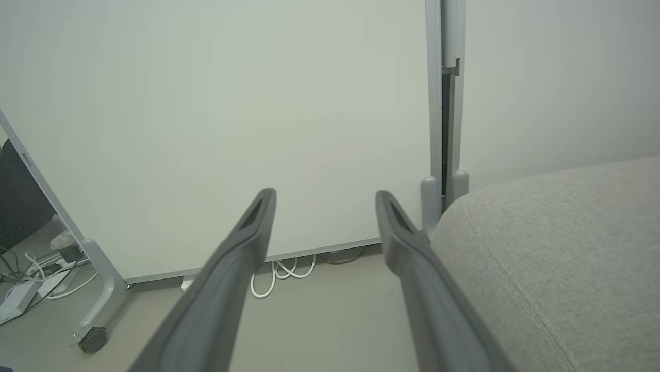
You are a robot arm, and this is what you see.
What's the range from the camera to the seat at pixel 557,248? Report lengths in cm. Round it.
23 centimeters

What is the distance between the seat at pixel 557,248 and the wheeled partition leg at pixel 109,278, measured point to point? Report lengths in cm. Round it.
102 centimeters

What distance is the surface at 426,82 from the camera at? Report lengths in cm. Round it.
52 centimeters

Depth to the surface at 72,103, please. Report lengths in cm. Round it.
52 centimeters

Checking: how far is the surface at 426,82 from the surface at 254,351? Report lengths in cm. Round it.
70 centimeters

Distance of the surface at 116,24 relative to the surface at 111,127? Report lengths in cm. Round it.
21 centimeters

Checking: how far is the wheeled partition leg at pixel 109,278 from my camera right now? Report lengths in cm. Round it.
72 centimeters

